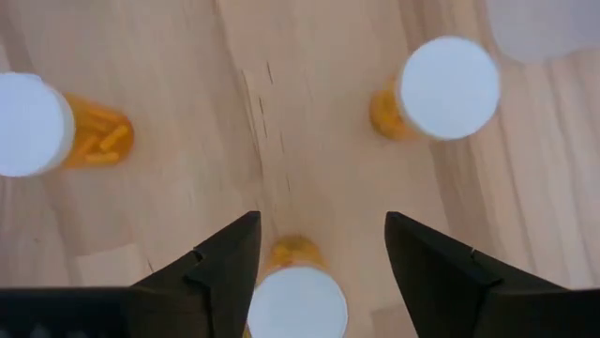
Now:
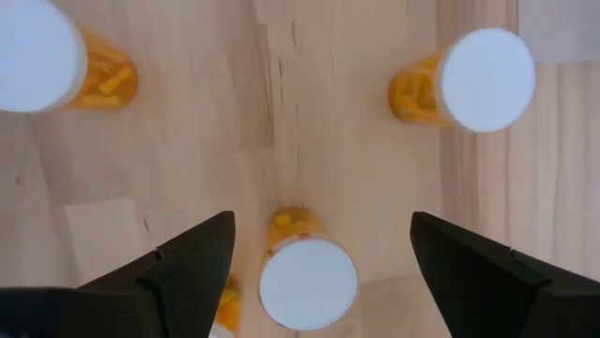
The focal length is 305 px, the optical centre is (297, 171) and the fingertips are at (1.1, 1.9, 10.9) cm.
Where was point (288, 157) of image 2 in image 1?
[279, 188]
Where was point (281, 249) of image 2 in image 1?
[267, 277]
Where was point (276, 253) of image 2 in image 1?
[260, 282]
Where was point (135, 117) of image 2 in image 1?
[133, 169]
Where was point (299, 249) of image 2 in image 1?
[283, 277]
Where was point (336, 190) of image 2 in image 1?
[330, 215]
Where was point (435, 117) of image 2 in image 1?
[406, 130]
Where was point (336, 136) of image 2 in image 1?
[323, 161]
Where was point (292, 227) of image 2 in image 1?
[285, 256]
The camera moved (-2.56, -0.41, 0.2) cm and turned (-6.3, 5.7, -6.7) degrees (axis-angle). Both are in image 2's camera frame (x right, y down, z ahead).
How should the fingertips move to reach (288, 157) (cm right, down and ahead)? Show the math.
Match in image 1: (279, 188)
Lens distortion: small
Corrected for the turn = (279, 188) rotated by (6.3, -5.7, 6.7) degrees = (248, 150)
Parallax in x = 248 - 288 = -40 px
Pixels from centre = 248 - 297 = -49 px
Depth = (focal length * move right - pixels from centre * move ahead) / parallax = (305 * (-2.56) - (-49) * 0.2) / (-40) = (-780.8 - (-9.8)) / (-40) = -771 / (-40) = 19.3 cm
Right of the camera = (x - centre x) * depth / focal length = (288 - 297) * 19.3 / 305 = -0.6 cm
Down from the camera = (y - centre y) * depth / focal length = (157 - 171) * 19.3 / 305 = -0.9 cm
From the fingertips = (right, down, depth) - fingertips = (-0.6, -0.9, 19.3) - (1.1, 1.9, 10.9) = (-1.7, -2.8, 8.4) cm
Is that point where the fingertips would close? no
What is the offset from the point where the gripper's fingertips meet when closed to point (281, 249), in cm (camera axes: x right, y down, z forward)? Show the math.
Match in image 1: (267, 277)
Lens distortion: small
Corrected for the turn = (267, 277) rotated by (6.3, -5.7, 6.7) degrees = (227, 236)
Parallax in x = 227 - 281 = -54 px
Pixels from centre = 227 - 297 = -70 px
Depth = (focal length * move right - pixels from centre * move ahead) / parallax = (305 * (-2.56) - (-70) * 0.2) / (-54) = (-780.8 - (-14)) / (-54) = -766.8 / (-54) = 14.2 cm
Right of the camera = (x - centre x) * depth / focal length = (281 - 297) * 14.2 / 305 = -0.7 cm
Down from the camera = (y - centre y) * depth / focal length = (249 - 171) * 14.2 / 305 = 3.6 cm
From the fingertips = (right, down, depth) - fingertips = (-0.7, 3.6, 14.2) - (1.1, 1.9, 10.9) = (-1.8, 1.7, 3.3) cm
Is that point where the fingertips would close? no
